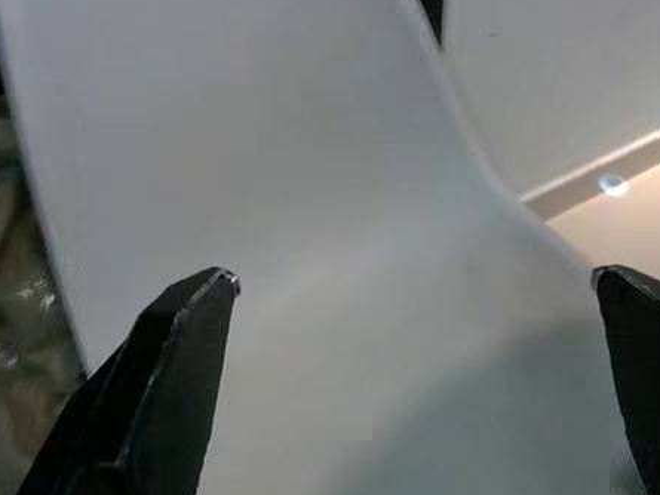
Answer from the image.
What's the distance to the spot at (203, 384) from the camera position? Tell me briefly. 0.097 m from the camera.
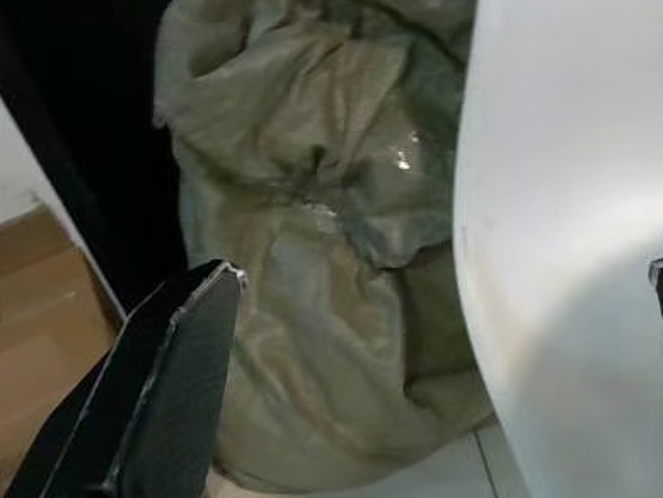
What's the distance to the spot at (302, 26) from the camera position? Tell me briefly. 0.573 m from the camera.
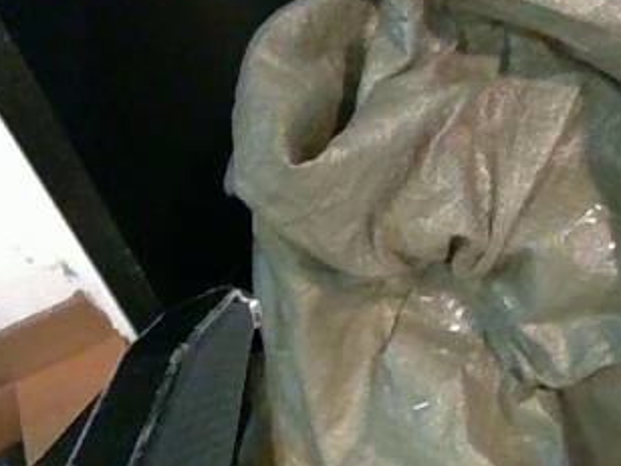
What's the distance to the spot at (53, 73) from the camera position? Tell me briefly. 0.590 m from the camera.
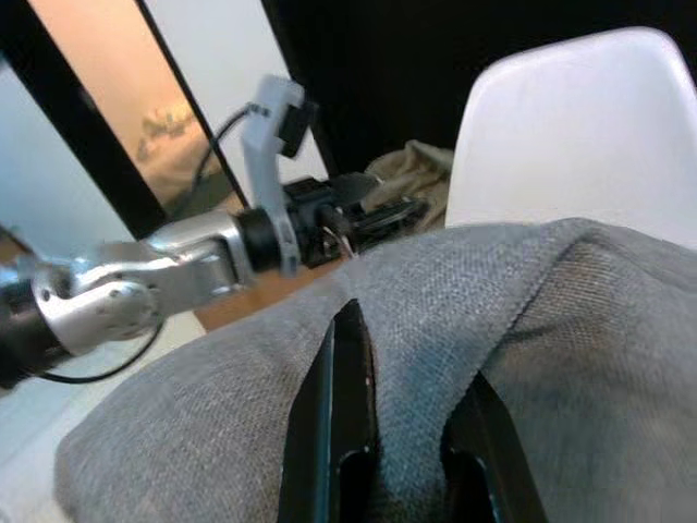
What's the distance to the spot at (300, 108) from the camera position? Tell me briefly. 0.274 m from the camera.
